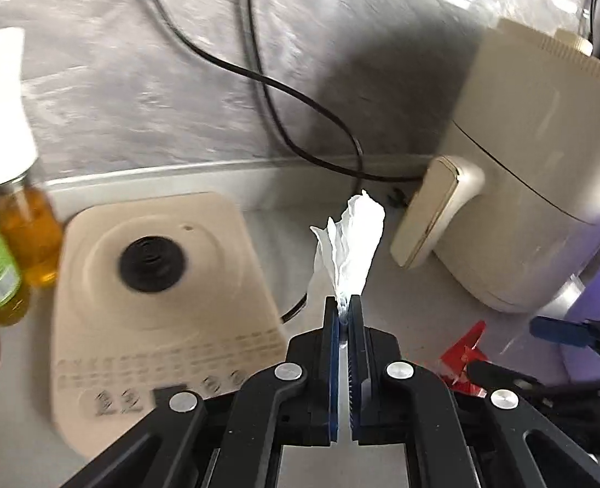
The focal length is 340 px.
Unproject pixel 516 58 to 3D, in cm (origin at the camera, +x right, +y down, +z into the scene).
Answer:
(17.2, -15.0, 20.0)

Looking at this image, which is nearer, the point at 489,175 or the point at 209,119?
the point at 489,175

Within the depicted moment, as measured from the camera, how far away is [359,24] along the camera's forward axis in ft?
0.848

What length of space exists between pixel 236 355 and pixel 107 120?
21.9cm

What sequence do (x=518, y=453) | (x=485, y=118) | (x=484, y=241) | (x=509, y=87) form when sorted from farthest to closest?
1. (x=484, y=241)
2. (x=485, y=118)
3. (x=509, y=87)
4. (x=518, y=453)

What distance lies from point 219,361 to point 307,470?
0.091 m

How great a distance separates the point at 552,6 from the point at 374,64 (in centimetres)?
31.2

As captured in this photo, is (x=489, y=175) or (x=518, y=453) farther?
(x=489, y=175)

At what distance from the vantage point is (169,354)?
0.653 feet

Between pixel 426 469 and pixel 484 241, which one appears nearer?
pixel 426 469

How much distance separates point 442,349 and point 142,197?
0.307 metres

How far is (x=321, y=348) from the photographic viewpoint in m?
0.096

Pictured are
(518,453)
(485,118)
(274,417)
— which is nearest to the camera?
(518,453)

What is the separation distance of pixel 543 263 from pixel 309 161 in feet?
0.834

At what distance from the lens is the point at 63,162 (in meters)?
0.250

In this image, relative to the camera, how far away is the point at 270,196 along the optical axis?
13.92 inches

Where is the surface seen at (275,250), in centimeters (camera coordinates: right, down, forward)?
(-2.4, 0.6, 32.0)

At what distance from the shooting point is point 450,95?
349mm

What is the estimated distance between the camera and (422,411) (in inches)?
2.48

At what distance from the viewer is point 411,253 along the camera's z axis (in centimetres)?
28.2

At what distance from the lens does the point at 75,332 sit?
0.191 m

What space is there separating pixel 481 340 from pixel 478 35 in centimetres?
33.9

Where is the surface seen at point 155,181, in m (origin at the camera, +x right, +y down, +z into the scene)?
(-0.138, -0.057, 0.295)
